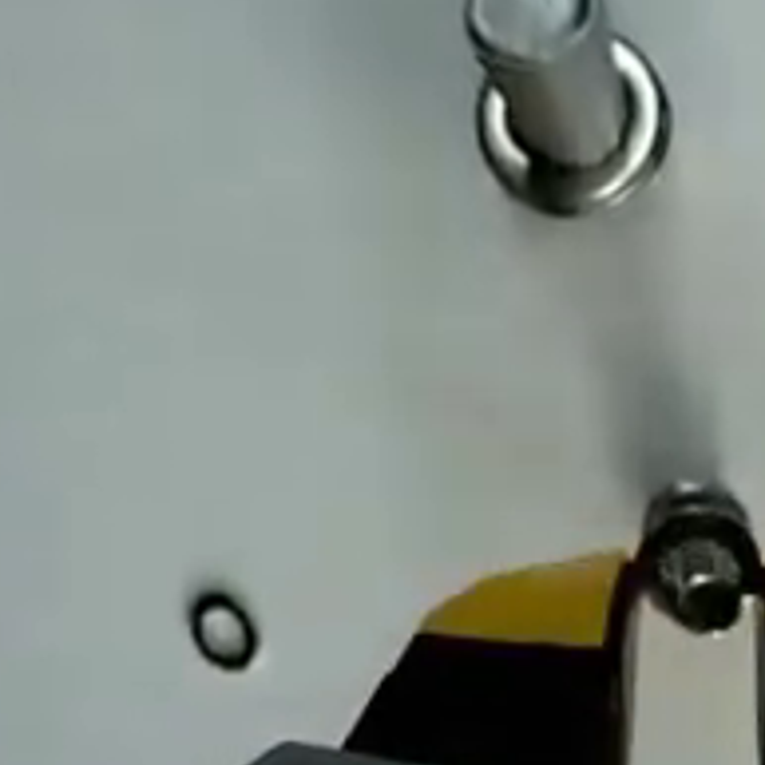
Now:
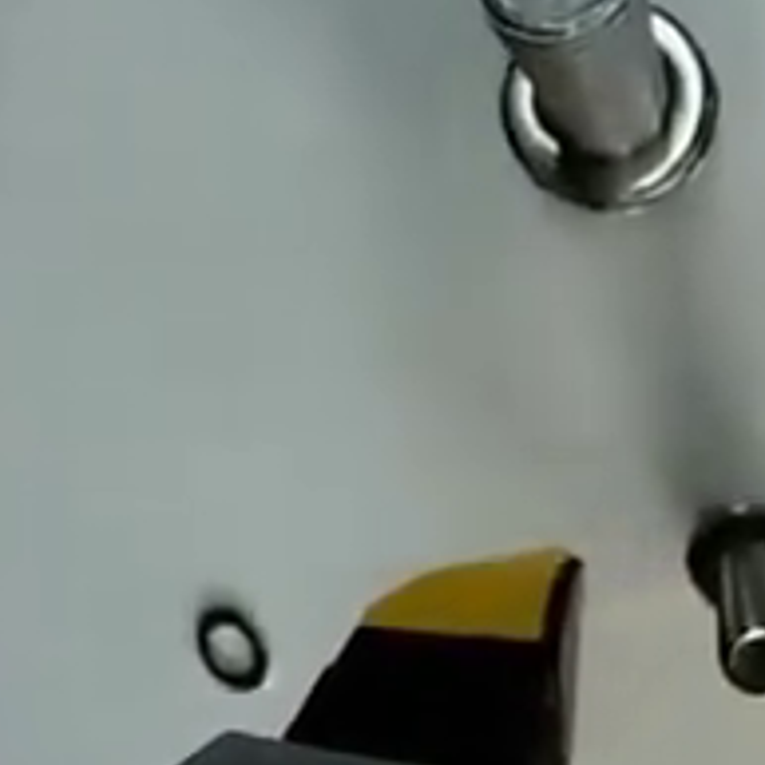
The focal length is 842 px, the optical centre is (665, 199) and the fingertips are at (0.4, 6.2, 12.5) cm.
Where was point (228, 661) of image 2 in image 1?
[220, 644]
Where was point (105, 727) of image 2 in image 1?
[102, 717]
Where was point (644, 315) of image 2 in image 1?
[603, 317]
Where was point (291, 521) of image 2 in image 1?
[272, 516]
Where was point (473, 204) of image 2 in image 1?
[444, 213]
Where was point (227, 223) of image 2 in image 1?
[214, 230]
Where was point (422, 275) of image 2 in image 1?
[398, 280]
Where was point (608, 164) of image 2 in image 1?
[573, 174]
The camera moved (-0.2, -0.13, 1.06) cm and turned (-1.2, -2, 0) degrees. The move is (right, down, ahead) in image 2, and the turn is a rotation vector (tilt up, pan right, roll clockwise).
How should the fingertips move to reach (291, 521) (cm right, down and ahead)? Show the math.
Match in image 1: (272, 516)
Lens distortion: too large to triangulate
Depth by eye ≈ 14.7 cm
Right of the camera ≈ -7.4 cm
Down from the camera ≈ 6.4 cm
Offset = (right, down, depth) - fingertips = (-7.4, 6.4, 14.7) - (0.4, 6.2, 12.5) = (-7.8, 0.2, 2.2) cm
If I closed now, would that point be between the fingertips? no
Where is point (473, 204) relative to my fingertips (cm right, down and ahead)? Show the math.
Match in image 1: (444, 213)
Lens distortion: small
Corrected for the turn = (444, 213) rotated by (1.2, 2, 0) degrees = (475, 195)
Shift in y = 195 - 204 = -9 px, too small to triangulate
Depth by eye ≈ 15.7 cm
Right of the camera = (x - centre x) · depth / focal length = (473 - 665) · 15.7 / 842 = -3.6 cm
Down from the camera = (y - centre y) · depth / focal length = (204 - 199) · 15.7 / 842 = 0.1 cm
Offset = (right, down, depth) - fingertips = (-3.6, 0.1, 15.7) - (0.4, 6.2, 12.5) = (-4.0, -6.1, 3.2) cm
If I closed now, would that point be between the fingertips? no
